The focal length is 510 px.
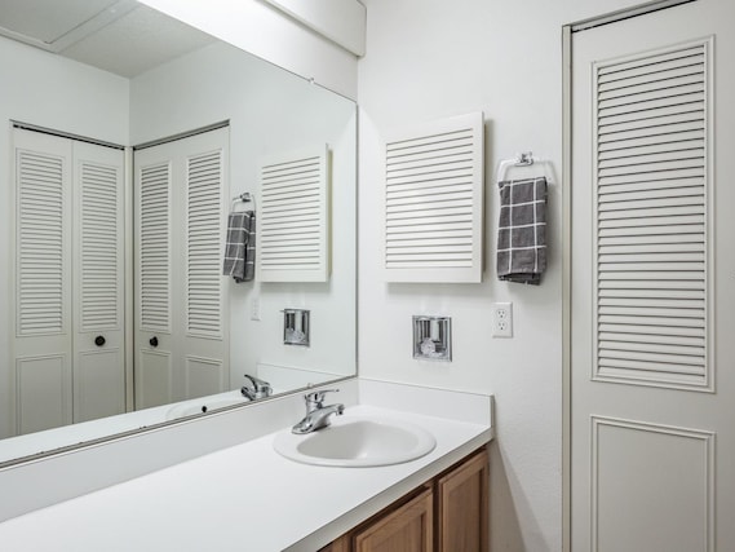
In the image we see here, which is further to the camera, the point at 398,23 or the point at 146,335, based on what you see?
the point at 398,23

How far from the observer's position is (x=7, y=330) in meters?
1.09

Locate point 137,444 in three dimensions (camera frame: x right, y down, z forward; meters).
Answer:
(-0.58, 0.43, 1.29)

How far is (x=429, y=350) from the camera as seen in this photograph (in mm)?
1869

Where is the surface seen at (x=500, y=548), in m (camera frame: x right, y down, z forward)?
(0.45, 0.93, 1.72)

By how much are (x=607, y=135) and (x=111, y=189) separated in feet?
4.66

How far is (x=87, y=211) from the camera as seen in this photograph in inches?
48.8

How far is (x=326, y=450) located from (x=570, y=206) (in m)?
1.11

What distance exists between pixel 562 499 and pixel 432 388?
543mm

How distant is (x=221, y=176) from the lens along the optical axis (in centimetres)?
159

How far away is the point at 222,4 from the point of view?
153cm

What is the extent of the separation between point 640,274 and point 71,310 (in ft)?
5.04

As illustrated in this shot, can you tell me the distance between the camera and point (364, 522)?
3.92ft

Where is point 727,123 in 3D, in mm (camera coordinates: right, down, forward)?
(972, -411, 1368)

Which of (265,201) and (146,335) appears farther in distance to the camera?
(265,201)

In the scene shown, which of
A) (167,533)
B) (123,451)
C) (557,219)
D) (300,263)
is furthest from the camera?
(300,263)

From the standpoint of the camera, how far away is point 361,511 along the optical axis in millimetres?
1149

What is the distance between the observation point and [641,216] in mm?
1493

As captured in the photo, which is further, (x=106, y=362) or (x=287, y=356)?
(x=287, y=356)

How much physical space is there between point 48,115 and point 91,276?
378 mm

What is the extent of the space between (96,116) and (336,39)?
3.32 feet

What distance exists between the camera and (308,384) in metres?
1.88

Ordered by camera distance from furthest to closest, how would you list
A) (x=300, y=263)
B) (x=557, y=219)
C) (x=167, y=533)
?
1. (x=300, y=263)
2. (x=557, y=219)
3. (x=167, y=533)
